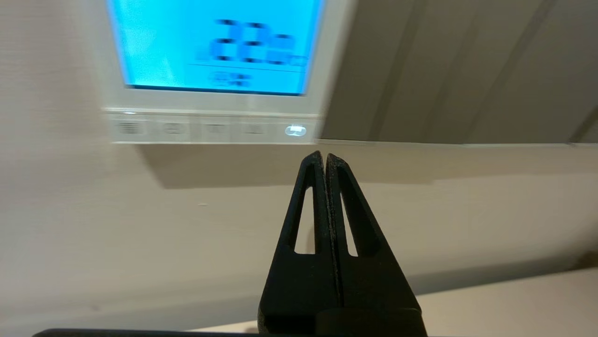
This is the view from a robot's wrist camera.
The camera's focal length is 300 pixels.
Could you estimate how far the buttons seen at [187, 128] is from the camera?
127 mm
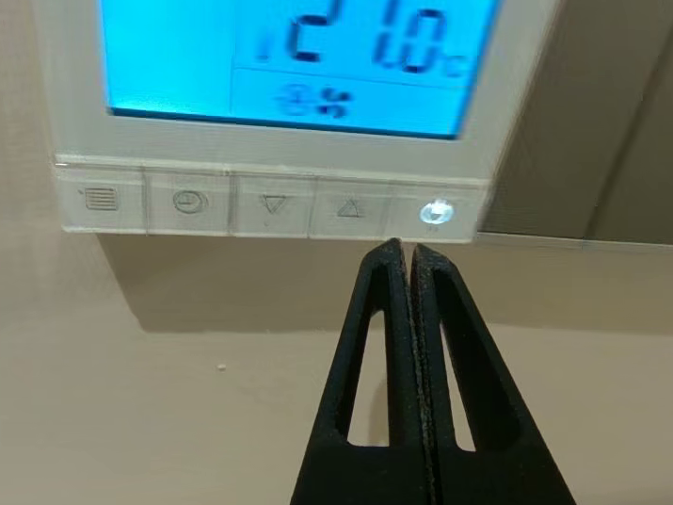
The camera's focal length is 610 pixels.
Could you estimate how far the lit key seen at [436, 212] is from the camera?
135 mm
